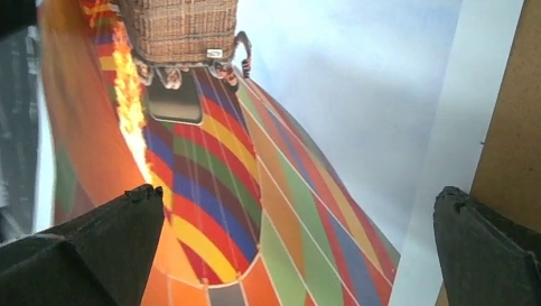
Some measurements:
**Question:** Need the closer of pixel (185, 185) and pixel (268, 62) to the camera.
(A) pixel (268, 62)
(B) pixel (185, 185)
**Answer:** (A)

**Question:** What distance separates pixel (448, 100) from the camera?
(A) 8 centimetres
(B) 14 centimetres
**Answer:** (B)

**Question:** what is distance between pixel (448, 100) and pixel (185, 185)
(A) 4 centimetres
(B) 10 centimetres
(C) 7 centimetres
(D) 15 centimetres
**Answer:** (D)

